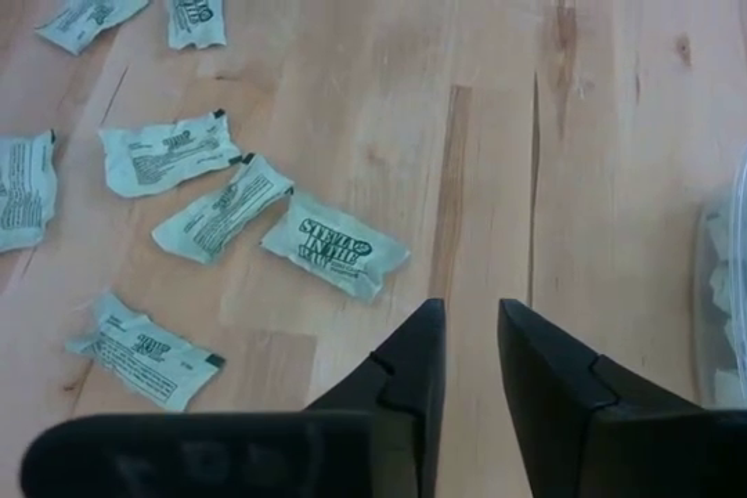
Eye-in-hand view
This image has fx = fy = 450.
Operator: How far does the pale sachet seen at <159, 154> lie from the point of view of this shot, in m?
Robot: 0.207m
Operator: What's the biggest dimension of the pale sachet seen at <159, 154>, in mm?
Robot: 56mm
